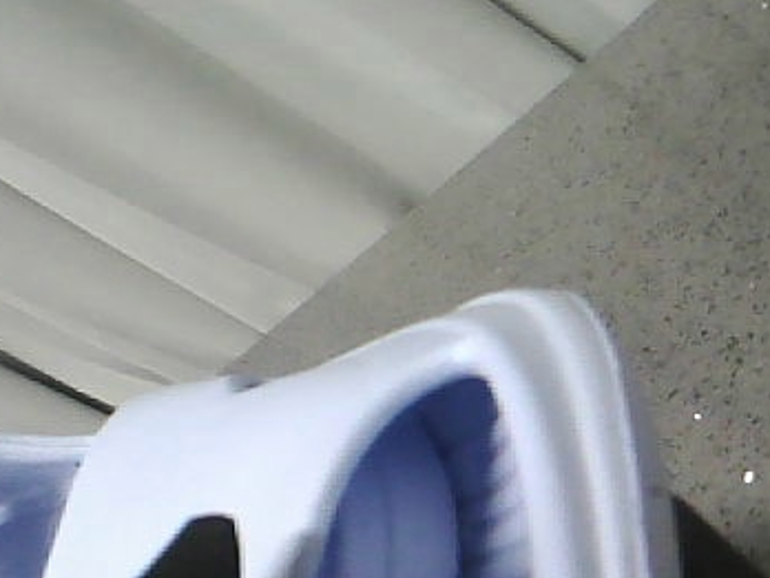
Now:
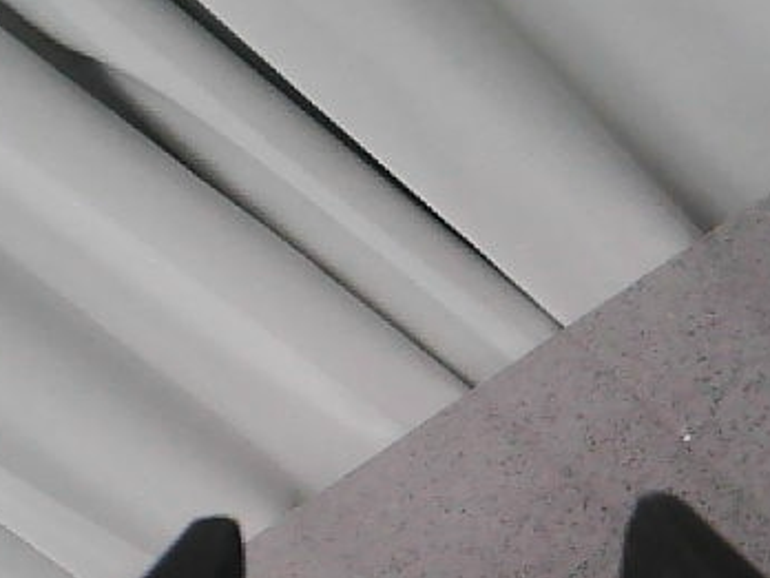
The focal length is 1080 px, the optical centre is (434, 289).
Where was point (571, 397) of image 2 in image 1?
[696, 47]
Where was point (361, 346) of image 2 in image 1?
[460, 28]
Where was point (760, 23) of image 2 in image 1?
out of view
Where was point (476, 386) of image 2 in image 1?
[588, 58]
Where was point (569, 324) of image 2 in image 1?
out of view
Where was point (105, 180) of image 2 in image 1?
out of view
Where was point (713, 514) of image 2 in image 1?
out of view
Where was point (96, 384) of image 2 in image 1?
[193, 102]
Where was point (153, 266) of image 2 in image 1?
out of view
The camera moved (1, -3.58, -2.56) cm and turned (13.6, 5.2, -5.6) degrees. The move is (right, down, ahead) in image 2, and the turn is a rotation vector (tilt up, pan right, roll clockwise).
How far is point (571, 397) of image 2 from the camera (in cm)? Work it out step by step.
Same point in image 1: (696, 47)
Lens distortion: small
Without the rotation = (696, 47) rotated by (-13.6, -5.2, 5.6) degrees = (599, 330)
Parallax in y = 330 − 397 = -67 px
Pixels from centre = 330 − 289 = 41 px
Depth = (focal length × move down − pixels from centre × move ahead) ÷ parallax = (1080 × (-3.58) − 41 × (-2.56)) ÷ (-67) = (-3866.4 − (-104.96)) ÷ (-67) = -3761.44 ÷ (-67) = 56.1 cm
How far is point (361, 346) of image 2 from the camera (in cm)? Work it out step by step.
Same point in image 1: (460, 28)
Lens distortion: small
Without the rotation = (460, 28) rotated by (-13.6, -5.2, 5.6) degrees = (375, 288)
Parallax in y = 288 − 346 = -58 px
Pixels from centre = 288 − 289 = -1 px
Depth = (focal length × move down − pixels from centre × move ahead) ÷ parallax = (1080 × (-3.58) − (-1) × (-2.56)) ÷ (-58) = (-3866.4 − 2.56) ÷ (-58) = -3868.96 ÷ (-58) = 66.7 cm
